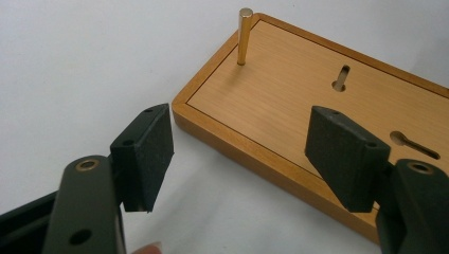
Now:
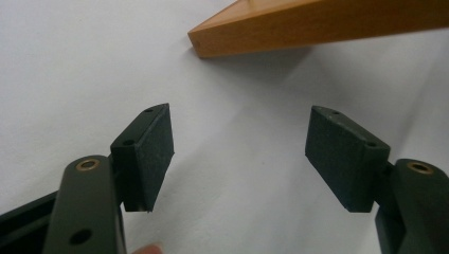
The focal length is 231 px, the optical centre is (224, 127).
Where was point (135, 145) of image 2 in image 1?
on the gripper
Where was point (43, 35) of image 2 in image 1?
[5, 106]
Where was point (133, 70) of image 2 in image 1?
[92, 138]
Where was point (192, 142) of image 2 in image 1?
[145, 224]
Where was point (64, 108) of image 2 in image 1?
[12, 192]
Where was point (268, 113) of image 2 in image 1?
[237, 180]
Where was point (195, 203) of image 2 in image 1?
out of view
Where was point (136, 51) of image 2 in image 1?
[97, 114]
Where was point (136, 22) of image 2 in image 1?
[101, 80]
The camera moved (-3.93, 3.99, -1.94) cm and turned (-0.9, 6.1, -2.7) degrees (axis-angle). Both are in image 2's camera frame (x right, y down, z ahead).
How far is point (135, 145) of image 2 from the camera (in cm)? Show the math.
Same point in image 1: it moves with the camera, so can't triangulate
Depth ≈ 7.1 cm
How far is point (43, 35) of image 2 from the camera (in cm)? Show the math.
Same point in image 1: (5, 106)
Lens distortion: small
With the camera's turn undone = (5, 106) rotated by (0.9, -6.1, 2.7) degrees = (-46, 87)
Shift in x = -46 - 43 = -89 px
Pixels from centre = -46 - 224 = -270 px
Depth = (focal length · move right - pixels from centre · move ahead) / shift = (231 · (-3.93) - (-270) · (-1.94)) / (-89) = (-907.83 - 523.8) / (-89) = -1431.63 / (-89) = 16.1 cm
